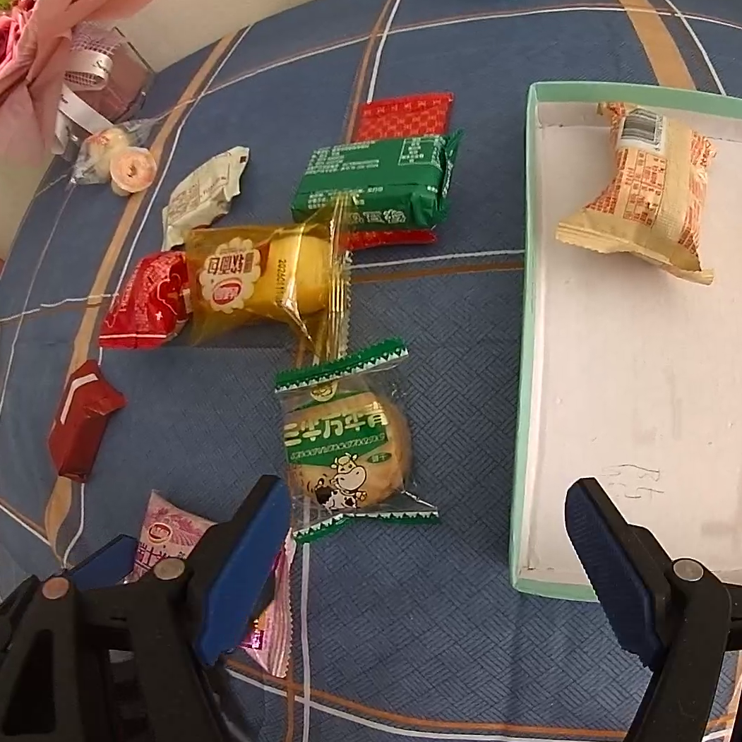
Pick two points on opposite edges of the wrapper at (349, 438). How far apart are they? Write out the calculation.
Real size ~ 6.6 cm
Endpoints: (335, 360), (364, 516)
Apparent size = sqrt((364 - 335)**2 + (516 - 360)**2) = 159 px
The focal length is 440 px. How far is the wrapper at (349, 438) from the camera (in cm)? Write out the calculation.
Distance = focal length * real size / apparent size = 440 * 6.6 / 159 = 18.3 cm
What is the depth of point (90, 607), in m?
0.054
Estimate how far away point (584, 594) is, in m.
0.123
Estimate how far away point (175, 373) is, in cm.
23.1
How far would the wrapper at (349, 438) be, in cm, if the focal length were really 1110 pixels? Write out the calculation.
Distance = focal length * real size / apparent size = 1110 * 6.6 / 159 = 46.1 cm
